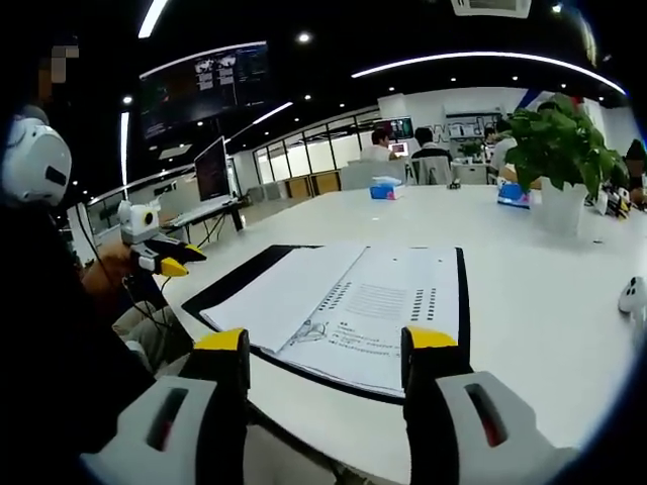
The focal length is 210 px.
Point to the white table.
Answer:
(525,293)

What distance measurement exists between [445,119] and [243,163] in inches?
209.54

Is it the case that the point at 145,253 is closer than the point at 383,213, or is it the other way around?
the point at 145,253

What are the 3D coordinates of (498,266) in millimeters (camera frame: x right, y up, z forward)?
(290, -44, 264)

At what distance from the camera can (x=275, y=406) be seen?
15.2 cm

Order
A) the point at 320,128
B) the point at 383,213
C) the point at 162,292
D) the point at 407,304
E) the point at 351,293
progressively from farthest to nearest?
the point at 320,128 → the point at 383,213 → the point at 162,292 → the point at 351,293 → the point at 407,304

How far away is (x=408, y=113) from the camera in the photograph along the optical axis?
4.136 metres

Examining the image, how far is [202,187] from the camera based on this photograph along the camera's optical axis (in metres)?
0.861

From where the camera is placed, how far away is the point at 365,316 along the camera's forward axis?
0.248 metres

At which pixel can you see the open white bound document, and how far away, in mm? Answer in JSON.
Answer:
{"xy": [345, 308], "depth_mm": 271}

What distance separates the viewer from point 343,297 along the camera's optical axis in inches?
11.63

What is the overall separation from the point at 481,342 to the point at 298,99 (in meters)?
5.223

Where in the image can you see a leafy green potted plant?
(555,151)

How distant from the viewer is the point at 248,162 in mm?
5422

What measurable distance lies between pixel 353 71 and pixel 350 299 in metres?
4.517

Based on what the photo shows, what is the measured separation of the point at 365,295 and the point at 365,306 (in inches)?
1.00

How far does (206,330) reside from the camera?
279 mm

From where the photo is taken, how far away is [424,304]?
0.239 metres

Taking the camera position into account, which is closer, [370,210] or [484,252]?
[484,252]

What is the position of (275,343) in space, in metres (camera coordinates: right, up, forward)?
(-0.059, -0.124, 0.230)

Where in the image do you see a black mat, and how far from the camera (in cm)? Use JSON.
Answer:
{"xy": [236, 285], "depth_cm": 41.1}
